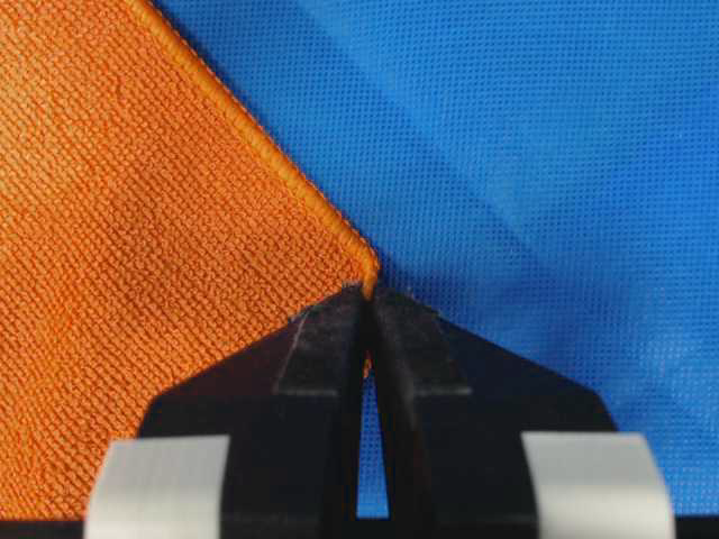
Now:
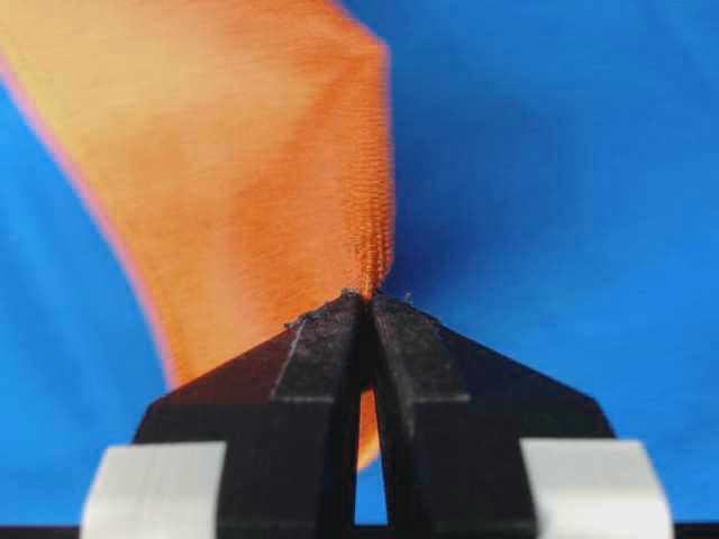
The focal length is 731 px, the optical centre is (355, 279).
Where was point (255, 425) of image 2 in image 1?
on the gripper
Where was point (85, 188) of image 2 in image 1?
out of view
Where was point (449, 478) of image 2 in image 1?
on the gripper
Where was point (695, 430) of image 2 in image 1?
out of view
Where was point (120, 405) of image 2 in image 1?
out of view
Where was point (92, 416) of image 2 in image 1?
out of view
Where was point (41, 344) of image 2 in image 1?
out of view
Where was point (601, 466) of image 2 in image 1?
on the gripper
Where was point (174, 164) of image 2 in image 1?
out of view
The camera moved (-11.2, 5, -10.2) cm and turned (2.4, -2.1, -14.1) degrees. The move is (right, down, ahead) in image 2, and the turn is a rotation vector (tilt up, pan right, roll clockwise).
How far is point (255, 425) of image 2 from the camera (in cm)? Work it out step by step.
Match in image 1: it moves with the camera, so can't triangulate
Estimated depth ≈ 7.8 cm
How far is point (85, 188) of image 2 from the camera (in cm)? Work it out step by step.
Match in image 1: out of view, so can't triangulate
Estimated depth ≈ 27.6 cm
